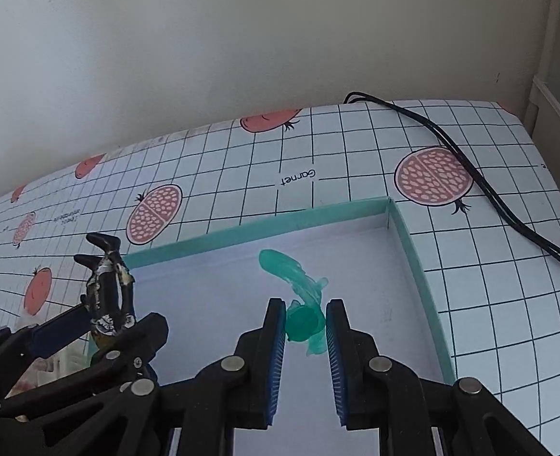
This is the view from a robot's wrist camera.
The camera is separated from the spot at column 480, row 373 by 0.131m.
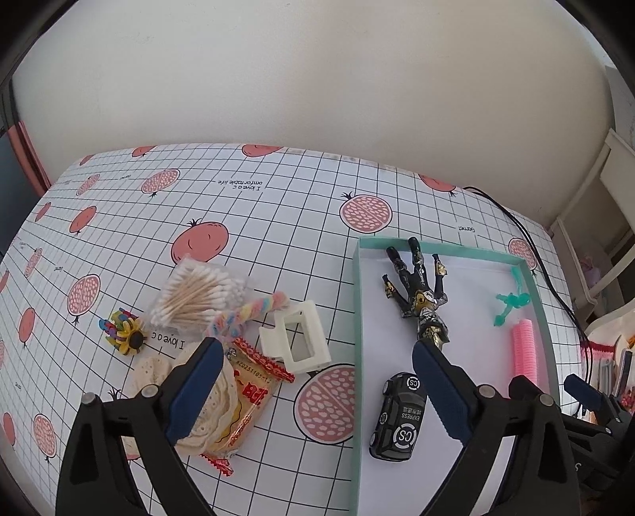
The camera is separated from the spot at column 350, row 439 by 0.159m.
